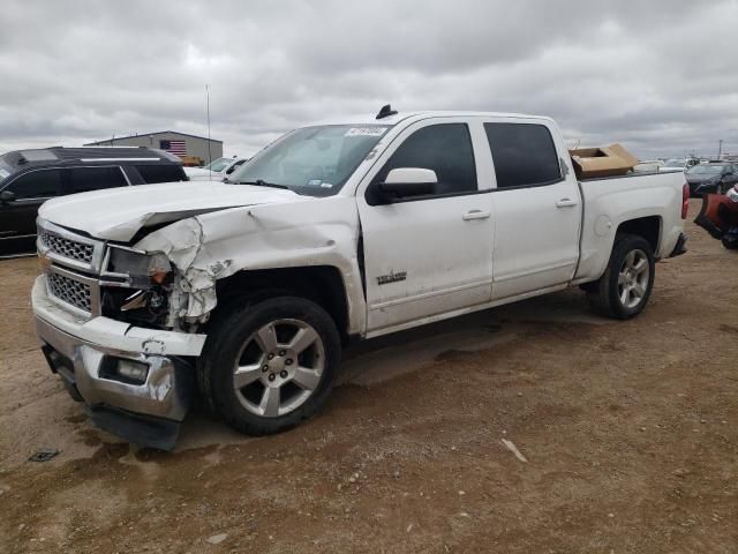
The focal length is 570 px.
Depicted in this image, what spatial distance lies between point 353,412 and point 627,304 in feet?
11.0

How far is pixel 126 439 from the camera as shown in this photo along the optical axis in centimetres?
294

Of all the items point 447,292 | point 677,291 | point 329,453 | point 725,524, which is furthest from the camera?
point 677,291

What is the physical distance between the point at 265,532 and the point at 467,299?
228 centimetres

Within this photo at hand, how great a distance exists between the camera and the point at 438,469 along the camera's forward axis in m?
2.97

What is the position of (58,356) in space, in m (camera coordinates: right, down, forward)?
(-1.76, 0.45, 3.24)

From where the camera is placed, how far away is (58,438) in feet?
10.9

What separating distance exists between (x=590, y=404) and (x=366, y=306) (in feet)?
5.31

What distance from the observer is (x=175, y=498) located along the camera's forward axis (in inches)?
108

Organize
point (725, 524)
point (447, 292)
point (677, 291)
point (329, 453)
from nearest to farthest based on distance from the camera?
point (725, 524) → point (329, 453) → point (447, 292) → point (677, 291)

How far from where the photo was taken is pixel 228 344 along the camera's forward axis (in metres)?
3.00

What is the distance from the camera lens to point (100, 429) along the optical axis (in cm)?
330

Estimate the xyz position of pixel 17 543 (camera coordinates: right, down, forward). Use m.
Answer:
(-1.50, 1.14, 2.44)

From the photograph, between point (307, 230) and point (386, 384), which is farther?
point (386, 384)

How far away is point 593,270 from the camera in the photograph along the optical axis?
16.9 ft

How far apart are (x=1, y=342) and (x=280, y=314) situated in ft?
10.7

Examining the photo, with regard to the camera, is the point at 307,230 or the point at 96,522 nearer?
the point at 96,522

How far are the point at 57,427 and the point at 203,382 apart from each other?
3.68 ft

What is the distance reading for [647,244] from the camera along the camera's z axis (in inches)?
220

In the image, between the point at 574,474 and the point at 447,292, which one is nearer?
the point at 574,474

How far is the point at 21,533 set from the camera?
8.20 feet

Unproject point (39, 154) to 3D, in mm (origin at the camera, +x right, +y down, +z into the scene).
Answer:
(-5388, -2010, 9336)

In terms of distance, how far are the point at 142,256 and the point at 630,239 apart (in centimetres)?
444
